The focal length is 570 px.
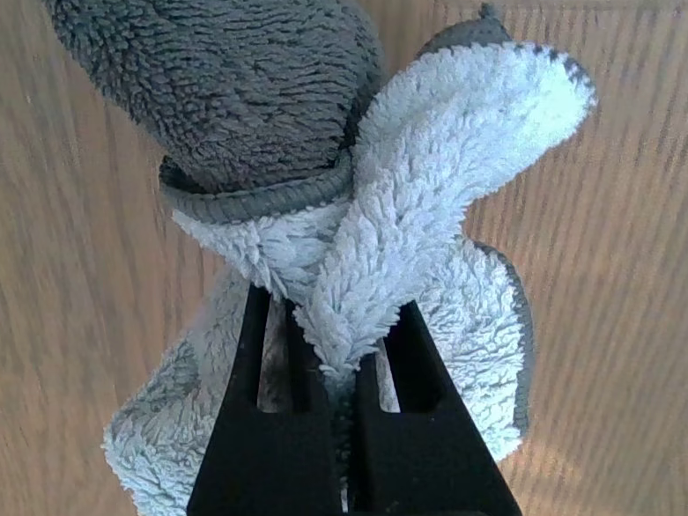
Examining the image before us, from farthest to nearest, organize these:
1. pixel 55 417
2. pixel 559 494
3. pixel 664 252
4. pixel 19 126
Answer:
pixel 559 494 → pixel 55 417 → pixel 664 252 → pixel 19 126

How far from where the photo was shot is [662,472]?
0.887ft

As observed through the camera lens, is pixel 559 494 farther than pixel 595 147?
Yes

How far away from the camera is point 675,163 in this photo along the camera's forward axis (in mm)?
202

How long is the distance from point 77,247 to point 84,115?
0.052m

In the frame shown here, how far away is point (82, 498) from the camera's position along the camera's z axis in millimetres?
277

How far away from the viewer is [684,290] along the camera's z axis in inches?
8.93

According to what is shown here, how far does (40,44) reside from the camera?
0.579 ft

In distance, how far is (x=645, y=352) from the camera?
24.0cm

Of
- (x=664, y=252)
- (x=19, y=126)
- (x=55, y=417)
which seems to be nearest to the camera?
(x=19, y=126)

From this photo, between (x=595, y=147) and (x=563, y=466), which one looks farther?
(x=563, y=466)

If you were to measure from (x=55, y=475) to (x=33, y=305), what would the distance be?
0.102m

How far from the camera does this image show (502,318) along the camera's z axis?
146 mm

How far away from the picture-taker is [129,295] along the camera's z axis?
0.732 ft

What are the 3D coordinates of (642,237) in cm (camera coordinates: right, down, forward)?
(10.4, -0.7, 21.6)

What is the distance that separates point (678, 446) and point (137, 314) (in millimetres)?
236

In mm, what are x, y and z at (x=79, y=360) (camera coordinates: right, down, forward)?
(-115, 45, 237)

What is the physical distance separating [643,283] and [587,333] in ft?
0.090

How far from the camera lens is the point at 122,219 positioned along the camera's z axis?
208mm

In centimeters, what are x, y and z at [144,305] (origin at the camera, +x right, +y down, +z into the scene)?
(-8.1, 2.0, 22.6)

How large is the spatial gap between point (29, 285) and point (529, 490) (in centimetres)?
24.1

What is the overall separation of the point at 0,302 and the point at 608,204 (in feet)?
0.772

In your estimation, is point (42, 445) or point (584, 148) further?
point (42, 445)
